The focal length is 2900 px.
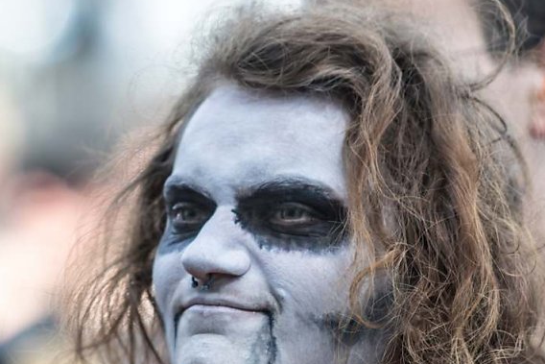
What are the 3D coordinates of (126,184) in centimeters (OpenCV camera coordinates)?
(-27, 1, 526)

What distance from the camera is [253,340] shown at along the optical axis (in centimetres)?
426

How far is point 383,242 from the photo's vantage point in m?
4.41

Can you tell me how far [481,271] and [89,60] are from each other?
16.3 m

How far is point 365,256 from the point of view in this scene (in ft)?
14.3

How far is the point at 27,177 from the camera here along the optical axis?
14.6 metres

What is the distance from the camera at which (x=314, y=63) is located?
460 centimetres

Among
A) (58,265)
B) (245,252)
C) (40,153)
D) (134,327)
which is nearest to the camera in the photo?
(245,252)

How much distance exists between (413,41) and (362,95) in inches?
14.6

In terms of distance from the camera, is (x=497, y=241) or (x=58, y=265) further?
(x=58, y=265)

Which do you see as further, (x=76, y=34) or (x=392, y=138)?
(x=76, y=34)

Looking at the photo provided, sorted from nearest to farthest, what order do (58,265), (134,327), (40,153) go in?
(134,327)
(58,265)
(40,153)

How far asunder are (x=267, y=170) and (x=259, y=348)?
0.30 metres

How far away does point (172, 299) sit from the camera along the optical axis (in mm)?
4432

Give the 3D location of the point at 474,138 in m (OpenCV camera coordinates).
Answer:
(0.33, -0.07, 4.71)

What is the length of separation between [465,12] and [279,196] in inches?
57.2

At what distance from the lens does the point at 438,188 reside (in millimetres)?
4624

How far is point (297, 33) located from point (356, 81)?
7.4 inches

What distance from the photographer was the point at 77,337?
521cm

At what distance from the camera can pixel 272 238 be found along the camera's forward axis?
4378 millimetres

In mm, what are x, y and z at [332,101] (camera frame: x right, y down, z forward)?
(95, -127, 4576)

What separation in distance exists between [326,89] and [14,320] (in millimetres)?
7237
